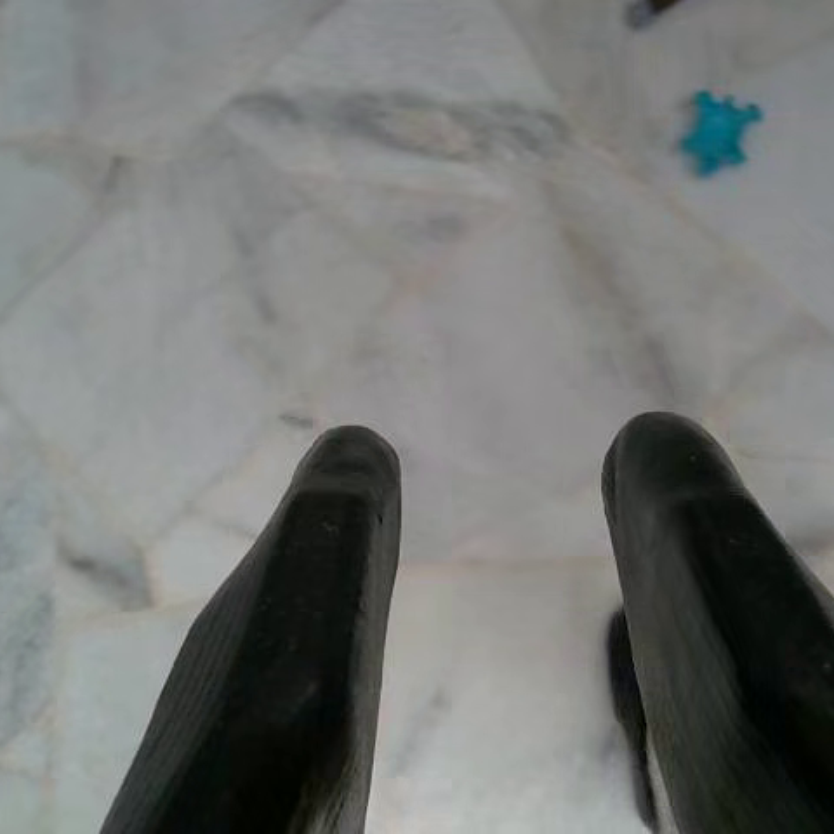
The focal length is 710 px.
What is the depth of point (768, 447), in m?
0.67
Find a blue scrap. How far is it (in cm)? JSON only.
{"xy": [720, 132], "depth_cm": 76.1}
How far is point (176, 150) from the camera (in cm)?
83.0
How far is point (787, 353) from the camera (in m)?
0.70
